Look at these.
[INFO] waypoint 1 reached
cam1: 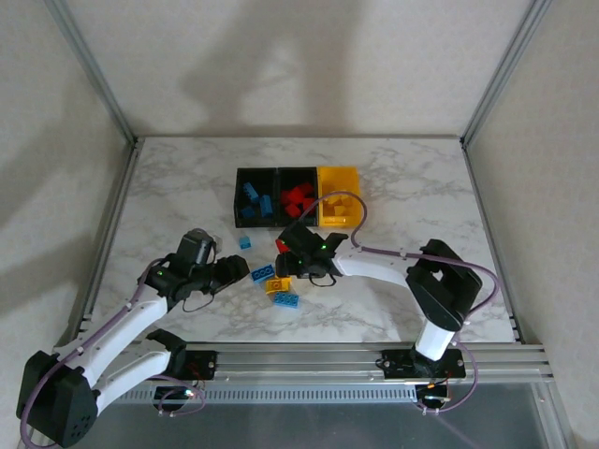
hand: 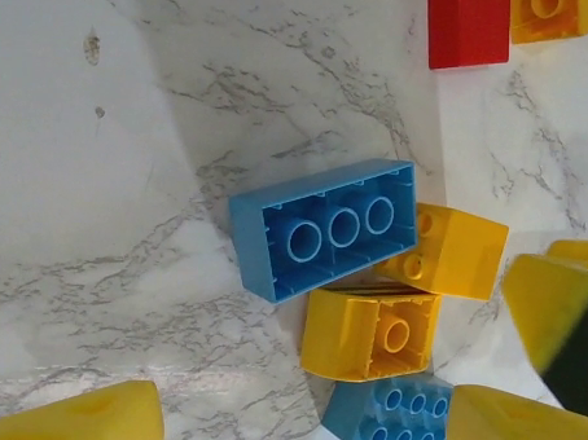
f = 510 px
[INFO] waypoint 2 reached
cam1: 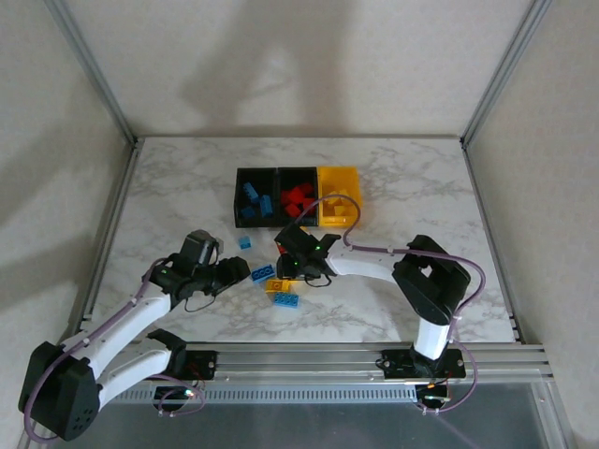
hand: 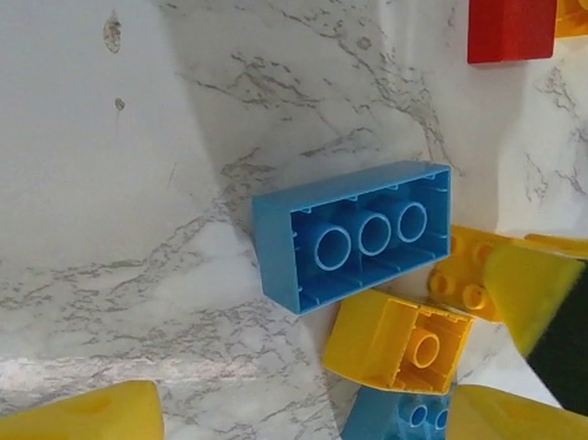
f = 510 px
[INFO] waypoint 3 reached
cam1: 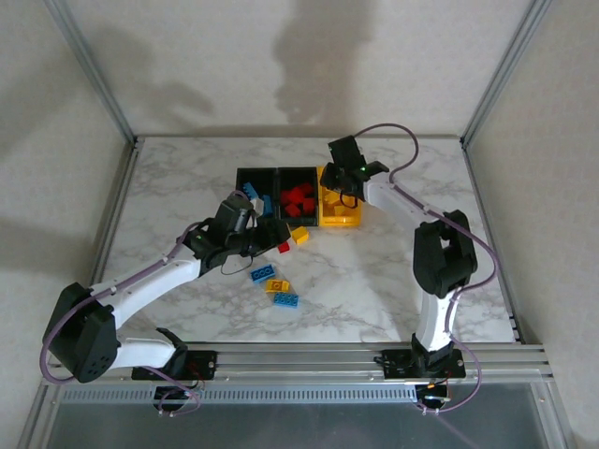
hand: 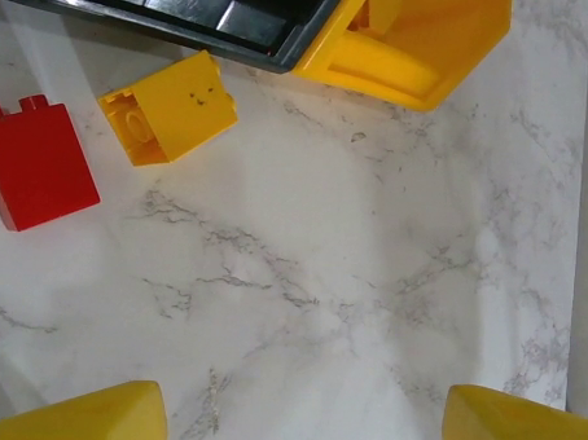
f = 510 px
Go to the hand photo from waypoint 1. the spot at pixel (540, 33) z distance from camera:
22.4 centimeters
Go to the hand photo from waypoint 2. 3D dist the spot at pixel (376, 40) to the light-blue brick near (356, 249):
6.9 centimeters
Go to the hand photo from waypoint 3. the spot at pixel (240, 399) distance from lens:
26.2 centimeters
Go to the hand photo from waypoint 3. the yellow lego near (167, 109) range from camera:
19.6 centimeters
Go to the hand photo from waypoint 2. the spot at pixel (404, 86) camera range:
17.8 centimeters
